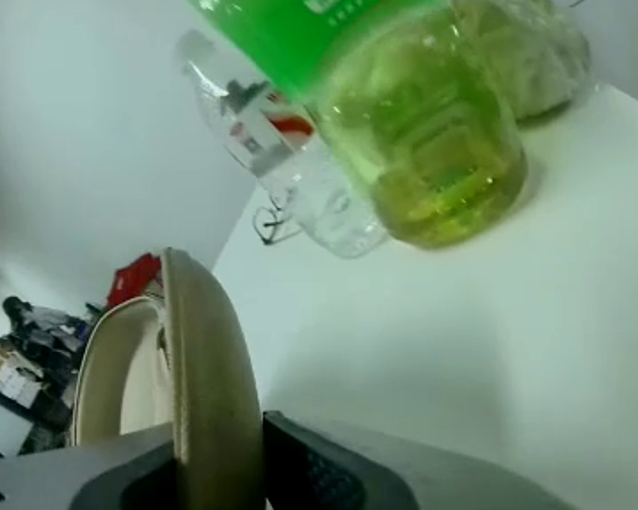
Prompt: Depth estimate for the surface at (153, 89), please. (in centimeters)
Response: Depth: 79.7 cm.

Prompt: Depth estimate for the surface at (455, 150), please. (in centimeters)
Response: Depth: 15.1 cm.

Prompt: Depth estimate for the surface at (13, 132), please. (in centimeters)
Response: Depth: 83.1 cm.

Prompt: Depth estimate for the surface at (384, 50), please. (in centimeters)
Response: Depth: 11.9 cm.

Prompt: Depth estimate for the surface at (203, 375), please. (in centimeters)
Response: Depth: 7.2 cm.

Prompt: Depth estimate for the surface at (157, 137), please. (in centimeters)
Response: Depth: 93.8 cm.

